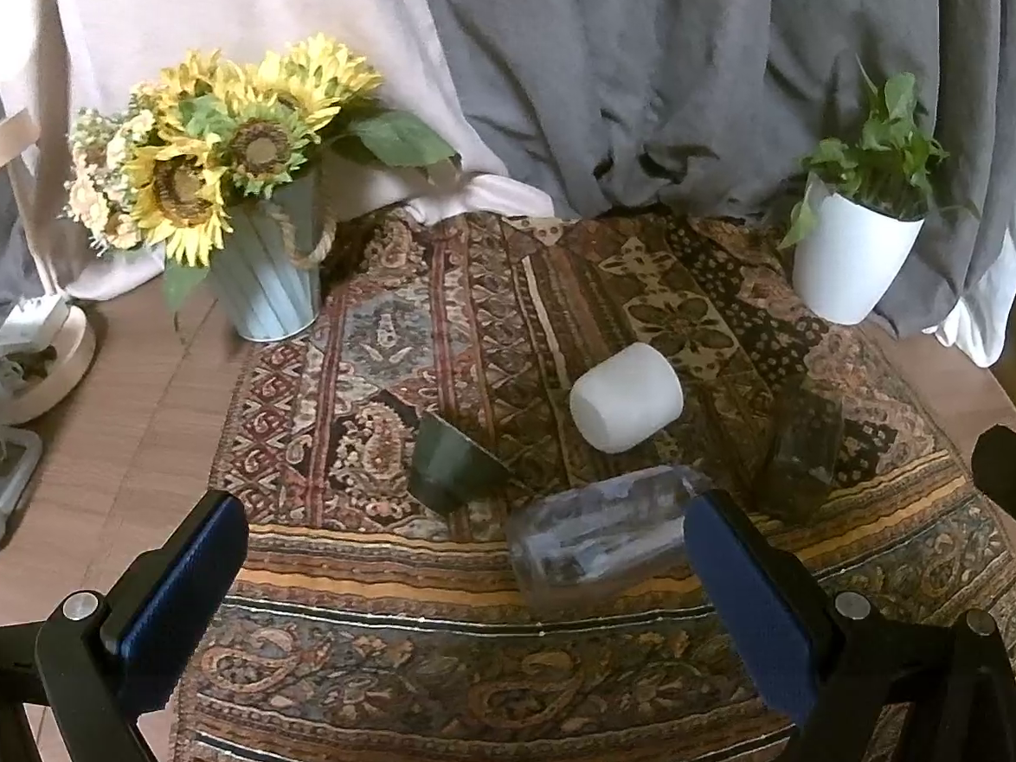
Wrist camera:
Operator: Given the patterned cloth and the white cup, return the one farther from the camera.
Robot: the white cup
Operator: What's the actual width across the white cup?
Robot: 8.3 centimetres
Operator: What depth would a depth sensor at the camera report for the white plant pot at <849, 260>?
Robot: 43.0 centimetres
